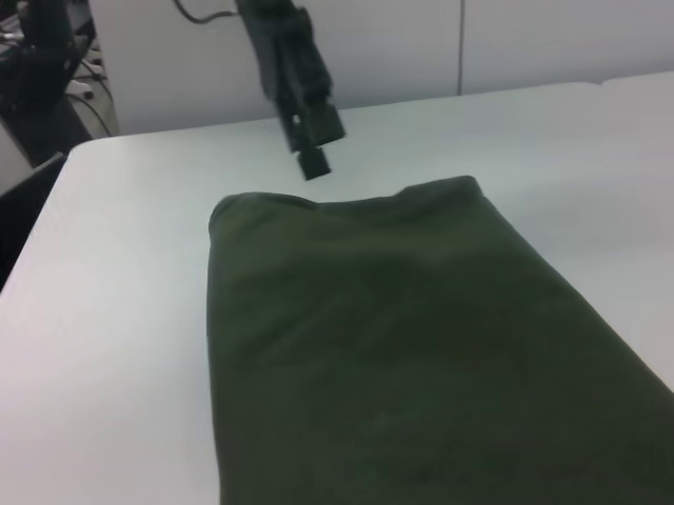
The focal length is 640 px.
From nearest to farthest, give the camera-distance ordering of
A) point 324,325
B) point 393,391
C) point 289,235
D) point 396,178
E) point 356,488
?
1. point 356,488
2. point 393,391
3. point 324,325
4. point 289,235
5. point 396,178

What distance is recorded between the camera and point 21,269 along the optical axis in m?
0.453

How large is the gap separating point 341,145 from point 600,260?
0.293 meters

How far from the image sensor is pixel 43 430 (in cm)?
31.6

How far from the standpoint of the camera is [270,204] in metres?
0.468

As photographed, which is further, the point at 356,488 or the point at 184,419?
the point at 184,419

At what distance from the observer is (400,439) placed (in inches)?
11.34

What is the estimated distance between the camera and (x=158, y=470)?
0.290m

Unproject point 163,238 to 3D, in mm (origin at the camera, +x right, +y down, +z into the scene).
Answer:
(-135, -12, 483)

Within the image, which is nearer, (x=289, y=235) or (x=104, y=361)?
(x=104, y=361)

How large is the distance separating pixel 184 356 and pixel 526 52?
587 mm

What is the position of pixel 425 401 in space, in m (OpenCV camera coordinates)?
(0.040, 0.071, 0.309)

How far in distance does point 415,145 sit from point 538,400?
357mm

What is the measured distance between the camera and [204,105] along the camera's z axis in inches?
29.02

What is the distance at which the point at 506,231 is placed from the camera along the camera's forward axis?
438 millimetres

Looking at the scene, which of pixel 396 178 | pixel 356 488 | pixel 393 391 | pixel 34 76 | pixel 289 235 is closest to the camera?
pixel 356 488

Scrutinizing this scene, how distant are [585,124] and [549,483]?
1.510ft

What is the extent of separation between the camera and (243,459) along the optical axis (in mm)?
276

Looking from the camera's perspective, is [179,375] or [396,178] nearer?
[179,375]

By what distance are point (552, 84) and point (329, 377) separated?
566mm

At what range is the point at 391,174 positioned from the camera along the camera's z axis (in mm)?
562

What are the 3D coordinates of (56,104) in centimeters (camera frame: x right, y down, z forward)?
(-65.8, -34.4, 147.8)

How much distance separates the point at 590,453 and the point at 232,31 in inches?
22.97
